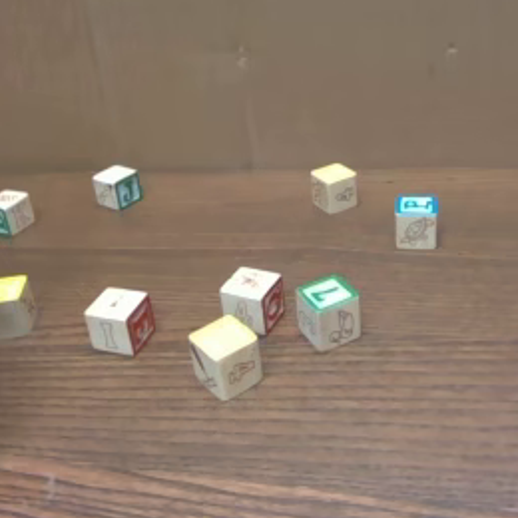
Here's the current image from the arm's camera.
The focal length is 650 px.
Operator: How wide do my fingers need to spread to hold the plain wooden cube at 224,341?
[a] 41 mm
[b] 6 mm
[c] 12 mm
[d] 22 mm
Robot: [a] 41 mm
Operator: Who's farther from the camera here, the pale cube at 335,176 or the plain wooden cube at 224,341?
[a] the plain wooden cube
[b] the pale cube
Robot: [b] the pale cube
